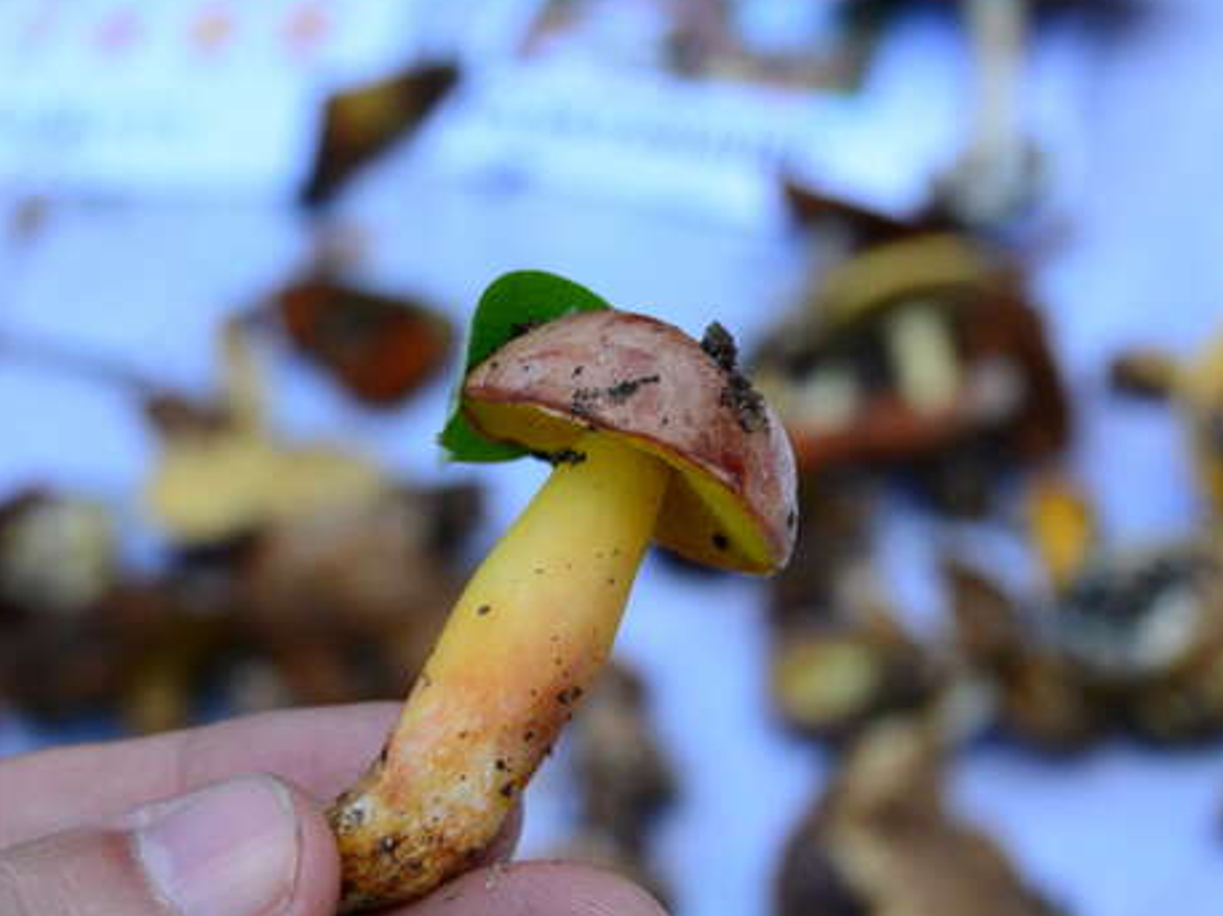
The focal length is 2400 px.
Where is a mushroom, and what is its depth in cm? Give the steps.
Location: (562, 570)
Endpoints: (364, 906), (711, 329)
Apparent size = sqrt((711 - 364)^2 + (906 - 329)^2) = 673 px
True size ≈ 6.2 cm
Distance from the camera = focal length * true size / apparent size = 2400 * 6.2 / 673 = 22.1 cm
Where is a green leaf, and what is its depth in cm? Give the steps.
Location: (495, 335)
Endpoints: (452, 458), (546, 273)
Apparent size = sqrt((546 - 452)^2 + (458 - 273)^2) = 208 px
True size ≈ 1.9 cm
Distance from the camera = focal length * true size / apparent size = 2400 * 1.9 / 208 = 21.9 cm
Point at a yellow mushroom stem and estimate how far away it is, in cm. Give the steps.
Location: (500, 679)
Endpoints: (356, 909), (639, 449)
Apparent size = sqrt((639 - 356)^2 + (909 - 449)^2) = 540 px
True size ≈ 5.0 cm
Distance from the camera = focal length * true size / apparent size = 2400 * 5.0 / 540 = 22.2 cm
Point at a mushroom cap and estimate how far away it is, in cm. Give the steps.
Location: (655, 420)
Endpoints: (508, 343), (797, 514)
Apparent size = sqrt((797 - 508)^2 + (514 - 343)^2) = 336 px
True size ≈ 3.0 cm
Distance from the camera = focal length * true size / apparent size = 2400 * 3.0 / 336 = 21.4 cm
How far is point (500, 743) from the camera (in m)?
0.223
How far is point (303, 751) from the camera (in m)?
0.254
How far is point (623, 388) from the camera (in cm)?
20.8
